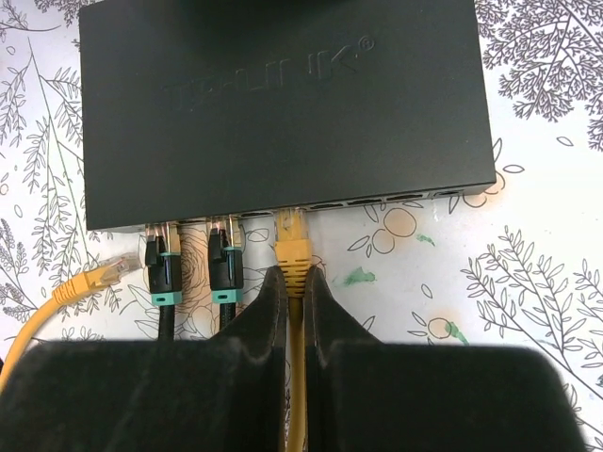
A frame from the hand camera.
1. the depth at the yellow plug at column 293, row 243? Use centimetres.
13.7
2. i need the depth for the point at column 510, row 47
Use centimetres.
13.9
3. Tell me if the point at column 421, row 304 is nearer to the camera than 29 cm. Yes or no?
Yes
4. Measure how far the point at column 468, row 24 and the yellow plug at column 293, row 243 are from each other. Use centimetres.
9.4
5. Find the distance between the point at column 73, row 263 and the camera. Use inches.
7.4
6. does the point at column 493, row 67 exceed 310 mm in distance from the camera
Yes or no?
No
